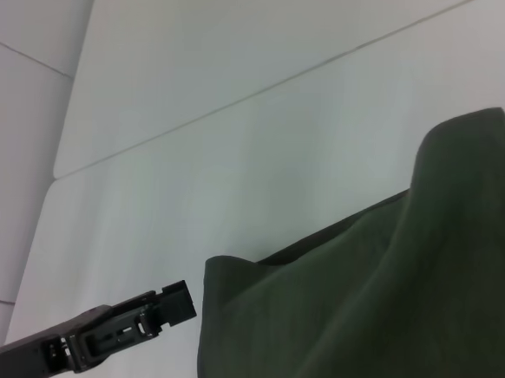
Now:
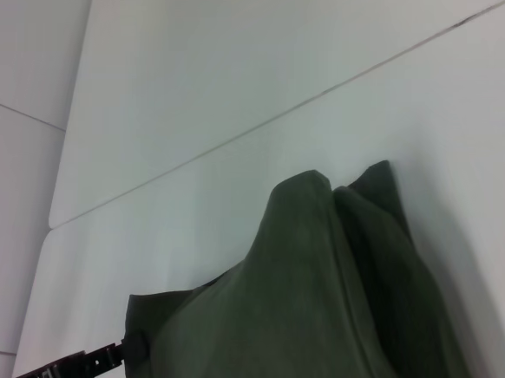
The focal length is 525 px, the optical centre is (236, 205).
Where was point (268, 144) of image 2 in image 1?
[293, 99]
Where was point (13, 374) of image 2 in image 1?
[11, 325]
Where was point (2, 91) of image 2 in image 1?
[8, 33]
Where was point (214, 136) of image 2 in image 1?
[233, 89]
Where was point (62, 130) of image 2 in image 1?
[69, 78]
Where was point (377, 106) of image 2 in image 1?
[417, 61]
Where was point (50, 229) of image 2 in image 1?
[55, 179]
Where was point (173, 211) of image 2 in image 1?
[186, 165]
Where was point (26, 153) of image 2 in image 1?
[31, 99]
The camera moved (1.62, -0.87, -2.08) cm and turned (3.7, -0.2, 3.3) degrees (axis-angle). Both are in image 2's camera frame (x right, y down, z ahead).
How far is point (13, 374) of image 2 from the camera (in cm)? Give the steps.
Same point in image 1: (11, 325)
Lens distortion: small
Without the rotation = (11, 325) rotated by (-3.7, 0.2, -3.3) degrees = (18, 374)
Shift in x = 18 - 13 = 5 px, too small to triangulate
Estimated depth ~ 81.5 cm
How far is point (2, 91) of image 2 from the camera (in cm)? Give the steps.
Same point in image 1: (8, 33)
Lens distortion: small
Without the rotation = (8, 33) rotated by (-3.7, 0.2, -3.3) degrees = (6, 83)
Shift in y = 83 - 91 = -8 px, too small to triangulate
Estimated depth ~ 92.5 cm
